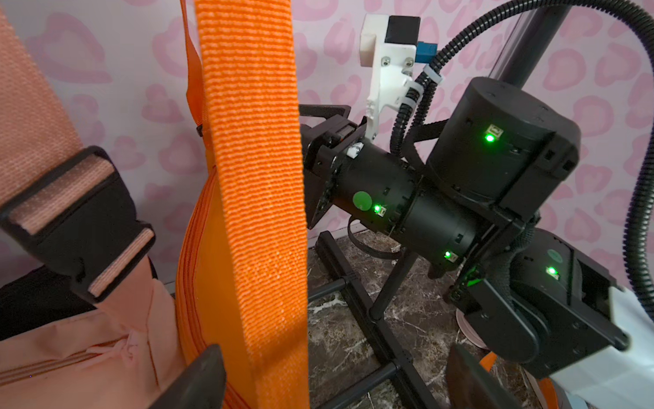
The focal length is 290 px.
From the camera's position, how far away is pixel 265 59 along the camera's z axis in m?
0.070

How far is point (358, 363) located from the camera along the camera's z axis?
0.495m

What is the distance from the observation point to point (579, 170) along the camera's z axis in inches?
21.81

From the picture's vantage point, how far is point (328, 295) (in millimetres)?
569

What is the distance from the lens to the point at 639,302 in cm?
15.3

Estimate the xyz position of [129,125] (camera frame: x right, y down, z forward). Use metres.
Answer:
(-0.235, -0.089, 0.351)

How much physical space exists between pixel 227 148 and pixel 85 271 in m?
0.121

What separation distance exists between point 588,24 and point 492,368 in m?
0.603

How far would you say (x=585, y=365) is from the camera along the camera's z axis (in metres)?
0.160

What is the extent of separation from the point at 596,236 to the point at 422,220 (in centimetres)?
57.8

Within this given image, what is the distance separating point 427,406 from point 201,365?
1.502 ft

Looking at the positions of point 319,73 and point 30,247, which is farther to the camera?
point 319,73

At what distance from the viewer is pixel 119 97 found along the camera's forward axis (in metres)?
0.329

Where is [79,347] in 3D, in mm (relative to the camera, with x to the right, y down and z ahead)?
(-203, 109, 249)

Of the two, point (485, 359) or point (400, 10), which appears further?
point (485, 359)

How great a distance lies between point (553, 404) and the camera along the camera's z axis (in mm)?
484

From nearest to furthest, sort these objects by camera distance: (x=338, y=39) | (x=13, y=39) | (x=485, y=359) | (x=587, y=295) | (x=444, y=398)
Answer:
1. (x=13, y=39)
2. (x=587, y=295)
3. (x=338, y=39)
4. (x=444, y=398)
5. (x=485, y=359)

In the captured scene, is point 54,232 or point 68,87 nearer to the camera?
point 54,232

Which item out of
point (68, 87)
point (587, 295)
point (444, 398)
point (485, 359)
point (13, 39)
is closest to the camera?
point (13, 39)

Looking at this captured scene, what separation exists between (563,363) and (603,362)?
0.058 ft

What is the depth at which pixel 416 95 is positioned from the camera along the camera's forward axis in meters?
0.221

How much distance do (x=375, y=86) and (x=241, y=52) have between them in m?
0.171

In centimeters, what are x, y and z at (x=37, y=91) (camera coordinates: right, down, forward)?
(-11.0, -4.0, 11.2)
